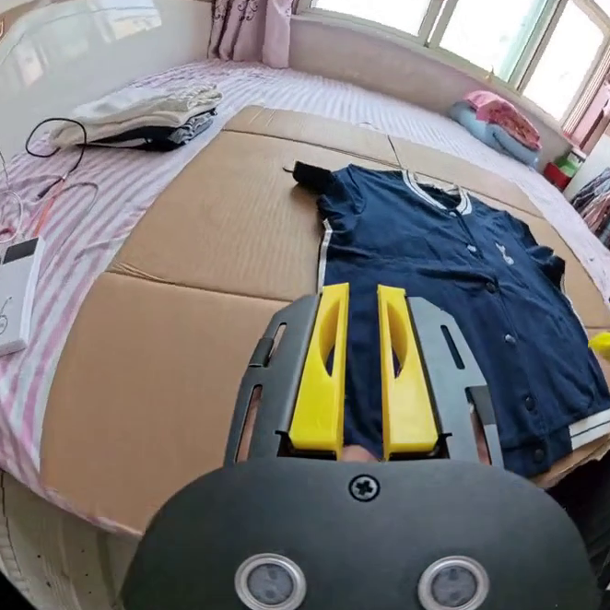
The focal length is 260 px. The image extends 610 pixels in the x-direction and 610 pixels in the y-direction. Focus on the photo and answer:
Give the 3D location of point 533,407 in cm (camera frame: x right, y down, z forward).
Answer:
(32.6, 16.2, 26.4)

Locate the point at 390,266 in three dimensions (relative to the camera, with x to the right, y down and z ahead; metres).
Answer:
(0.136, -0.061, 0.396)

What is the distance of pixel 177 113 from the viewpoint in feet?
1.619

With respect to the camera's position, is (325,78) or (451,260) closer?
(451,260)

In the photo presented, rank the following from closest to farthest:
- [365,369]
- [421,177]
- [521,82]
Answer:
1. [365,369]
2. [421,177]
3. [521,82]

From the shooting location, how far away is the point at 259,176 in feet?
1.687

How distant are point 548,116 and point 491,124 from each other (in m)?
1.590

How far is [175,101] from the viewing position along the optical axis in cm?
48.9

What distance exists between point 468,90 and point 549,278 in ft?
7.027

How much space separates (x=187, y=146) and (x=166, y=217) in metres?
0.326

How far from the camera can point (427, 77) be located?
4.737 ft

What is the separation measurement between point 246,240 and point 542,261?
73.2cm

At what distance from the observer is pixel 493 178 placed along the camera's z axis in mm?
830

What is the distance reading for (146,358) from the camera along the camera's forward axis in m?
0.271

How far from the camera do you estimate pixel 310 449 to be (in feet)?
0.215

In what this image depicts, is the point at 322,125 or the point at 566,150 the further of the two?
the point at 566,150

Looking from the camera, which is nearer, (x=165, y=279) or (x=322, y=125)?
(x=165, y=279)

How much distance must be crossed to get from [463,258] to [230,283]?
1.388ft

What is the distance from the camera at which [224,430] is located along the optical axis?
241mm

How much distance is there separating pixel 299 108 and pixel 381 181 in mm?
669

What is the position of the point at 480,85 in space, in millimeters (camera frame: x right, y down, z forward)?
(1404, -1891, 1344)

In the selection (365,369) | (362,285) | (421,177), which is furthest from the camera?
(421,177)

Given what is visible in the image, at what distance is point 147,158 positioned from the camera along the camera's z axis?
525mm
